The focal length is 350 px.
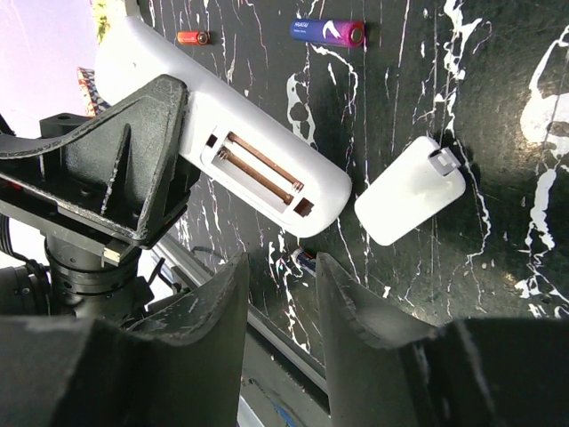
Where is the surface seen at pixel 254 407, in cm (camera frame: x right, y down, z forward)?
(-4.0, 22.6, 41.1)

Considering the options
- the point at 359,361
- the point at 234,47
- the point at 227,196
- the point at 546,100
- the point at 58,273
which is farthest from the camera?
the point at 227,196

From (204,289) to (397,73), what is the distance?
113 millimetres

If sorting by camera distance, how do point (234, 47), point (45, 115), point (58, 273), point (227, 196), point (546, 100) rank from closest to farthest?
1. point (546, 100)
2. point (58, 273)
3. point (234, 47)
4. point (227, 196)
5. point (45, 115)

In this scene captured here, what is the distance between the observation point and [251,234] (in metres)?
0.303

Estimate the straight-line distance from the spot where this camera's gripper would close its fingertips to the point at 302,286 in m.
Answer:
0.108

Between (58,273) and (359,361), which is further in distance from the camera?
(58,273)

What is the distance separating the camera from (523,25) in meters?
0.103

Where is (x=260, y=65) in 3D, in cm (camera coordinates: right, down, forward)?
(-1.8, -9.8, 22.3)

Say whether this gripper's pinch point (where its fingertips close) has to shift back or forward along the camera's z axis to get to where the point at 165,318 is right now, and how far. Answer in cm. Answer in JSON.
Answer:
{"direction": "back", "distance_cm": 6.9}

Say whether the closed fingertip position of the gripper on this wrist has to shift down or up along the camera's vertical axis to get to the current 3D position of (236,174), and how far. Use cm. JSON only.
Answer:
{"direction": "up", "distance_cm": 4.1}

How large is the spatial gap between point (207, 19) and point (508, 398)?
0.984 feet

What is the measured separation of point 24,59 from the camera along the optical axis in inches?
21.99

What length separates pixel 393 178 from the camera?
0.153 meters

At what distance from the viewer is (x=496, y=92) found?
0.373 ft

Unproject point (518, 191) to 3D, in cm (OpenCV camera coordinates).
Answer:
(7.8, -0.9, 11.6)

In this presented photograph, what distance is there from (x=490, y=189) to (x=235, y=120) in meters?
0.112

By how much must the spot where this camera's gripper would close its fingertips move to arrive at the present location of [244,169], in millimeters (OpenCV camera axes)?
(-21, -44, 30)

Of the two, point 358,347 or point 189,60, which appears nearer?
point 358,347

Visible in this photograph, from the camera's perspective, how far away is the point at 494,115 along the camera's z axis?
0.116 metres

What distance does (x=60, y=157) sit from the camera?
18.2 cm

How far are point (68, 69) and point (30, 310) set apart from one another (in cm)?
53.4

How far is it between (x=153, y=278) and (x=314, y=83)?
43.4 centimetres

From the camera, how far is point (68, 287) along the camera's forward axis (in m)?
0.227

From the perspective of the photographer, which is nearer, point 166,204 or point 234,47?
point 166,204

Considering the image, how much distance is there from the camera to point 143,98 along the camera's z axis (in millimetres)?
159

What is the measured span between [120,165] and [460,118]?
0.507ft
